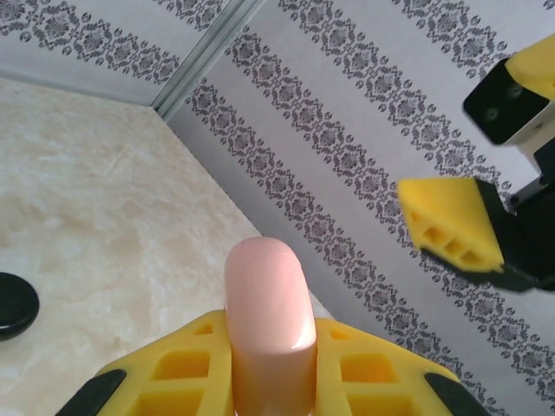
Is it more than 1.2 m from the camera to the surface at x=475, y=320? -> No
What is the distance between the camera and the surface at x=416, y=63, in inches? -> 22.9 in
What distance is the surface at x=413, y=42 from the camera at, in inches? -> 22.8 in
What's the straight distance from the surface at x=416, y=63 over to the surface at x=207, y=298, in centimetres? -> 51.3 cm
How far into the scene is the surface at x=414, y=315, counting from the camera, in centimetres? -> 64.2 cm
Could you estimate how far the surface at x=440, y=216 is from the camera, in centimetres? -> 17.3 cm
